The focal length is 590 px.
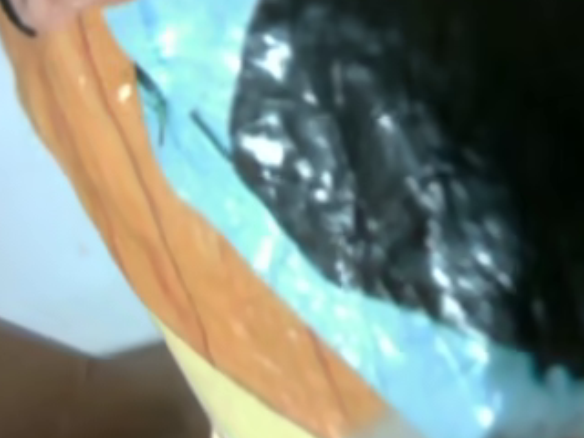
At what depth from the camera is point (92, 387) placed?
883mm

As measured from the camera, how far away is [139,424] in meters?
0.719

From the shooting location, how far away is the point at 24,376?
0.798 meters

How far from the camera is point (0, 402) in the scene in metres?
0.790

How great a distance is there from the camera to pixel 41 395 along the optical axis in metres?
0.809

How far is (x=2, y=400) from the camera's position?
0.791m

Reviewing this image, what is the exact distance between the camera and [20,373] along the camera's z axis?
79.6cm

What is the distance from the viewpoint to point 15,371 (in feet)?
2.600

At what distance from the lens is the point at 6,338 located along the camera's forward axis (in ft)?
2.574
